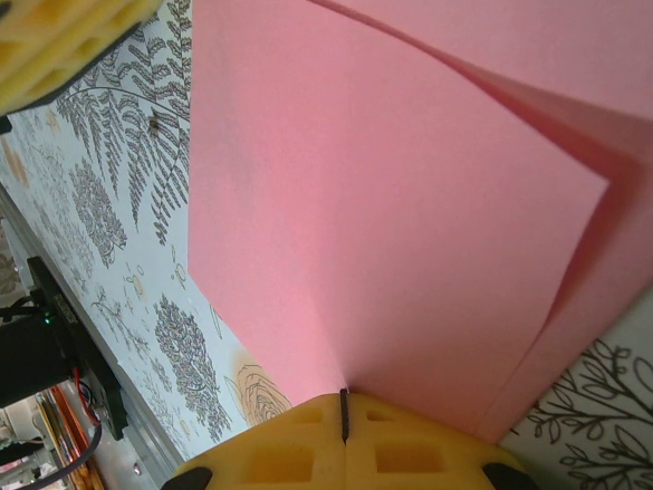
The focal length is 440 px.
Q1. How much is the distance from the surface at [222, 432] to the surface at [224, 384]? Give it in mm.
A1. Straight line: 32 millimeters.

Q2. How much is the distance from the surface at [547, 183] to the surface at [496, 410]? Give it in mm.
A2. Straight line: 36 millimeters.

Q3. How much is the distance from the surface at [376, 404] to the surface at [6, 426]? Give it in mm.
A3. Straight line: 1375 millimeters.

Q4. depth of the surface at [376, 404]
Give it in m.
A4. I'd say 0.082 meters.

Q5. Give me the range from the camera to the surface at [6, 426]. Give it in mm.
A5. Around 1106 millimeters.

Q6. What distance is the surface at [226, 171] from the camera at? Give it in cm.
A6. It's 10.3 centimeters away.

